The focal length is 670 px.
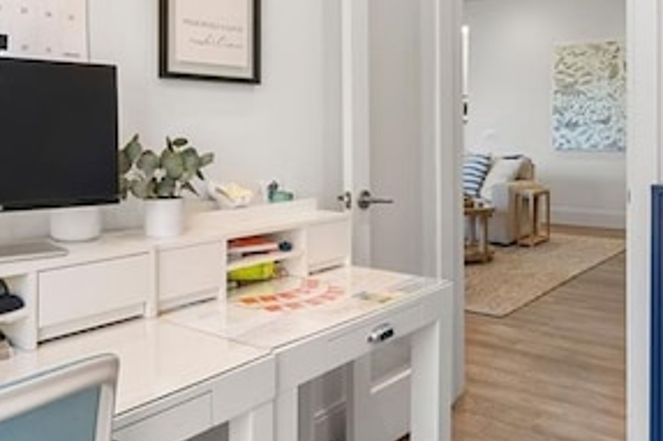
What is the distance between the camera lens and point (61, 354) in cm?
125

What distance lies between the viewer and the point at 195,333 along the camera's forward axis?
1.42m

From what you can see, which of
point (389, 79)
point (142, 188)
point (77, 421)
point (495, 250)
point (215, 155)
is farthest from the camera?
point (495, 250)

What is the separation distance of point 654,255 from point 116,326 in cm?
155

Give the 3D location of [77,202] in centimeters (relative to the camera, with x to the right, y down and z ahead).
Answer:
(-55, -4, 141)

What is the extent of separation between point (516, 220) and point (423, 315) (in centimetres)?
485

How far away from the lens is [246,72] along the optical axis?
6.59 ft

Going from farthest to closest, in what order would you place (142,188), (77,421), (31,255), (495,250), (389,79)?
(495,250)
(389,79)
(142,188)
(31,255)
(77,421)

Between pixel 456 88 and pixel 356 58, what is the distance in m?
0.68

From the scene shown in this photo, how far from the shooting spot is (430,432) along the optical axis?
187 centimetres

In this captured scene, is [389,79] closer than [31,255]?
No

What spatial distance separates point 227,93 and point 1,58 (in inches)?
30.6

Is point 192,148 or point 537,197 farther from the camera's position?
point 537,197

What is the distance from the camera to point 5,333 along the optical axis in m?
1.28

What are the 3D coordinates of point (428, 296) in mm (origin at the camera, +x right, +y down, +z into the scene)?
(247, 194, 1791)

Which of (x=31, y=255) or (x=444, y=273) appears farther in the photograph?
(x=444, y=273)

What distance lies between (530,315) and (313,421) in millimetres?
2330

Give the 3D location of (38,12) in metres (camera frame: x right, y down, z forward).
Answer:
(-0.68, -0.48, 1.47)

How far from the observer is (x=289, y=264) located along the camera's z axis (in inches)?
77.2

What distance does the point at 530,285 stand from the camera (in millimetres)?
4965

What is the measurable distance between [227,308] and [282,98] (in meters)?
0.83

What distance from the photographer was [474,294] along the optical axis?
4.69 meters

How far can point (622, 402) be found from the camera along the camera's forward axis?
9.81 ft
